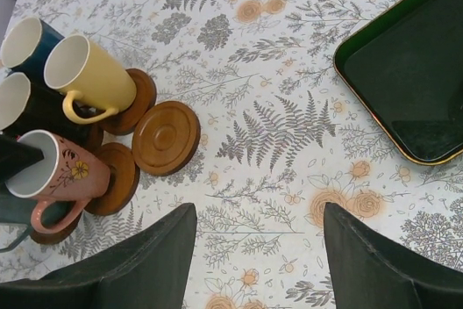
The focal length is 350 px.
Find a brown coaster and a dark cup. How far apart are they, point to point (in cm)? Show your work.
Brown coaster: pixel (166, 140), depth ≈ 48.3 cm
Dark cup: pixel (31, 39), depth ≈ 50.0 cm
Difference across the image ≈ 25.4 cm
Depth difference = 50.0 - 48.3 = 1.7 cm
Straight-line distance = √(difference across the image² + depth difference²) = √(25.4² + 1.7²) = 25.5 cm
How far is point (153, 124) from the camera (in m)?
0.50
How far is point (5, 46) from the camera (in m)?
0.50
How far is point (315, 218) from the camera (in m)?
0.38
